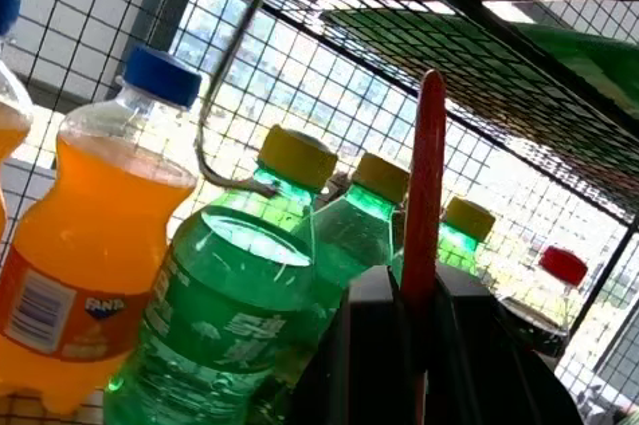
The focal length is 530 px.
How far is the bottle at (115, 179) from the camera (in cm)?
22.6
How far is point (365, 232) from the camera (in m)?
0.281
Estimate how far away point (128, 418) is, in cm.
21.9
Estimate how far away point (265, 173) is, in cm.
21.7
